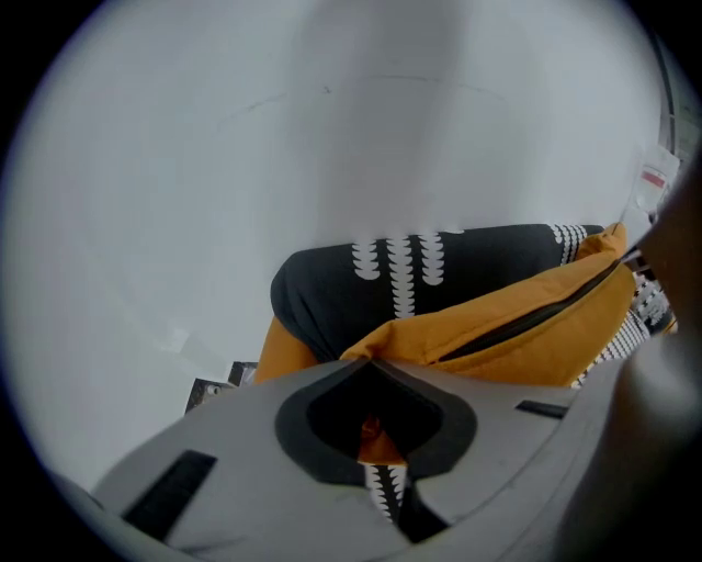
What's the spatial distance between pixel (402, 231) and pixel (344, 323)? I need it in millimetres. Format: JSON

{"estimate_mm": 223}

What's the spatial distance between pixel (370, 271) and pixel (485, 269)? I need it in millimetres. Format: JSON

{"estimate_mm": 280}

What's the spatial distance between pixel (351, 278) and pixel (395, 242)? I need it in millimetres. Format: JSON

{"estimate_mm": 111}

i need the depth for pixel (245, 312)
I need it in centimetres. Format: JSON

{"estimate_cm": 39.1}

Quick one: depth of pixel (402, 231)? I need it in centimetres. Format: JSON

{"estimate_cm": 32.6}

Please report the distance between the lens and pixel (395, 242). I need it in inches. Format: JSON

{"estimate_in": 12.4}

